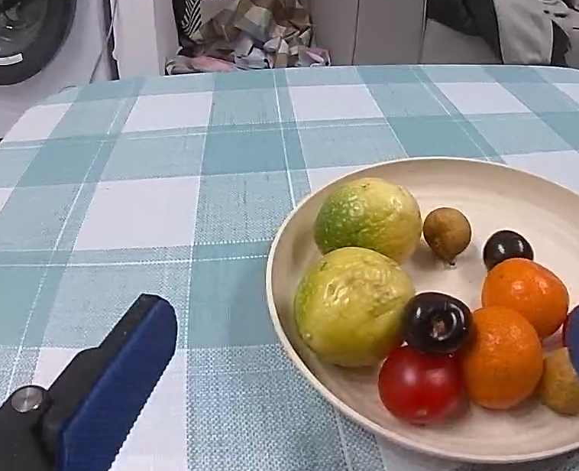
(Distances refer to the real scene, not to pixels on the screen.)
Pixel <69, 209> and pixel <171, 458> sit about 21.1 cm from each other.
The distance separating pixel <125, 196> and pixel <44, 254> is roughly 7.9 cm.
In this image, the depth of pixel <467, 93> is roughly 46.3 cm.
Between pixel <445, 276> and pixel <69, 209>, the one more in the foreground is pixel <445, 276>.
From the look of it, pixel <171, 458> is 18.0 cm from the camera.
From the viewpoint of this photo, pixel <125, 196> is 33.4 cm away.
The distance between the lens and pixel <44, 254> is 28.3 cm.
